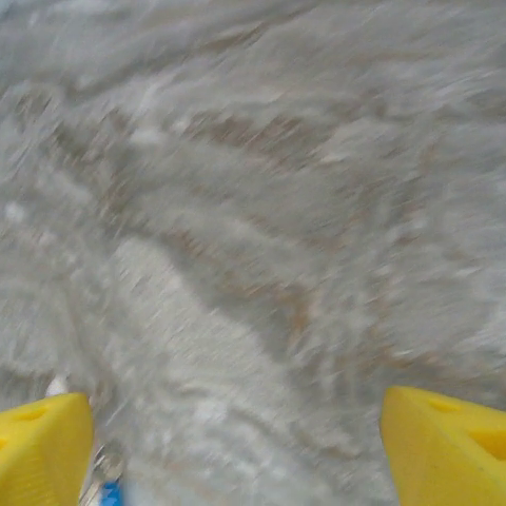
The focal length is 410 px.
Q1. Is the fingertip distance to the keys @ x=108, y=487 shorter than 0.2 m? Return JSON.
A1. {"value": false}

